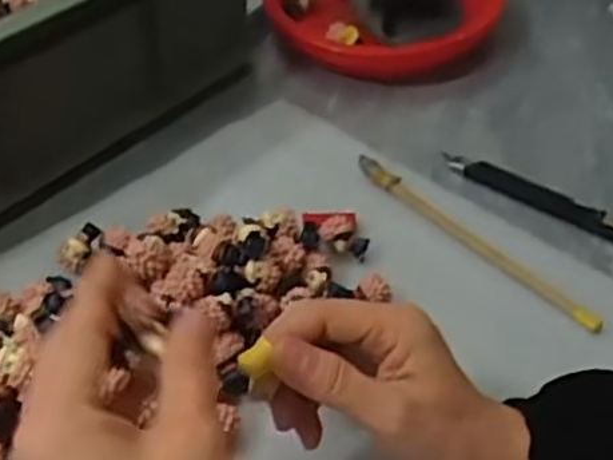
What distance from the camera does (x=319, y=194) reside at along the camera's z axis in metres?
0.54

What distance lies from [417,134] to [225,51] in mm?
154

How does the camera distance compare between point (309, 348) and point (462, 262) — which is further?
point (462, 262)

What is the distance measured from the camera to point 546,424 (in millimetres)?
390

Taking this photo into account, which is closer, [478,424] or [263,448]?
[478,424]

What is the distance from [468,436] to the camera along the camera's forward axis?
1.129 ft

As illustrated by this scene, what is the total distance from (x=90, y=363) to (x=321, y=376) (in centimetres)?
10.1

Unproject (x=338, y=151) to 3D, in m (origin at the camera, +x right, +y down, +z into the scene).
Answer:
(0.021, -0.052, 0.562)

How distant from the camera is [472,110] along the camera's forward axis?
0.60 m

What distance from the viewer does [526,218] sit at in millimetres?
519

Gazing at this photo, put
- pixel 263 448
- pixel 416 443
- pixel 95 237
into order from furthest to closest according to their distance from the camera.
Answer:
pixel 95 237
pixel 263 448
pixel 416 443

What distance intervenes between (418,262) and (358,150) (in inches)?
3.95

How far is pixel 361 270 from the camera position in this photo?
49.4 cm

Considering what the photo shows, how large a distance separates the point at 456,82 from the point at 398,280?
7.86 inches

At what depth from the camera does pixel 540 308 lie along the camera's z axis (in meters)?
0.47

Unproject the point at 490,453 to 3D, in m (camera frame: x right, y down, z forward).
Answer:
(0.076, 0.092, 0.347)

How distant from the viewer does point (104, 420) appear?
0.26 m

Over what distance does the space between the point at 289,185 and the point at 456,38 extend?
0.17 m

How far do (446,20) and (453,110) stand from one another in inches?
4.15

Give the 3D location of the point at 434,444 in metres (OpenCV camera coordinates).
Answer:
(0.051, 0.086, 0.336)

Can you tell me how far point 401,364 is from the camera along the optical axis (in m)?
0.34

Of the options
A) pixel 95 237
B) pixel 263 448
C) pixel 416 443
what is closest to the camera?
pixel 416 443

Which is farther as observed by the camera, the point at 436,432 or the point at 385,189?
the point at 385,189
